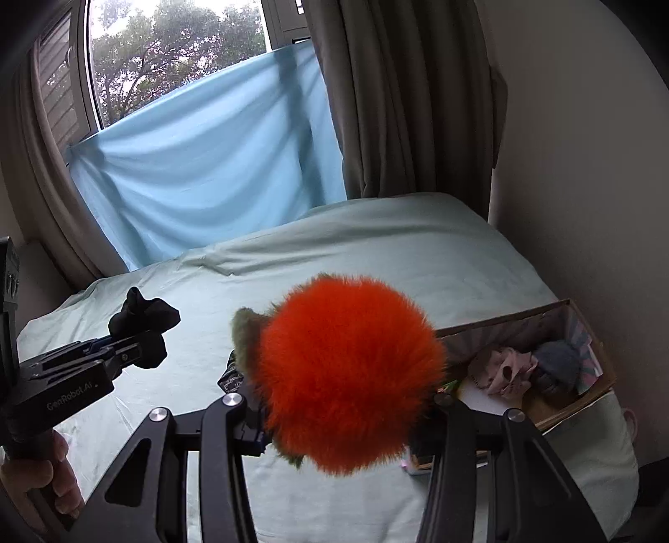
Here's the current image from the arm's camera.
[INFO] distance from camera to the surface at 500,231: 0.80 m
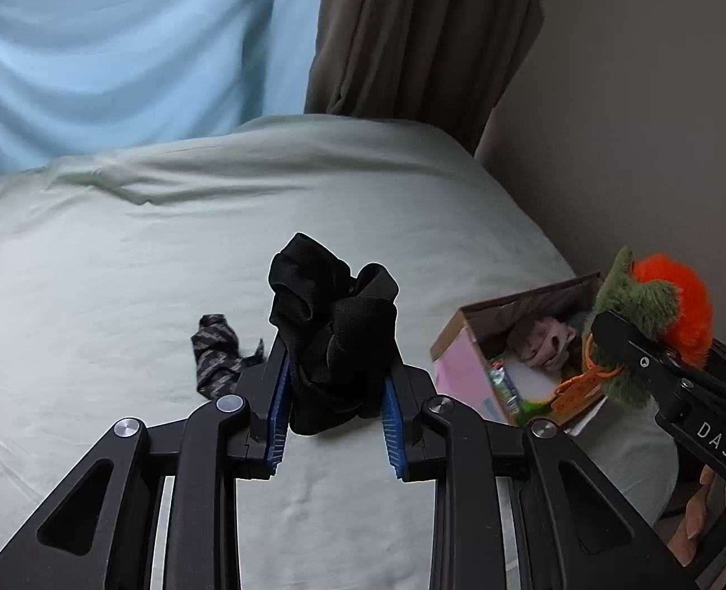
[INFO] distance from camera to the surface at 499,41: 0.70 m
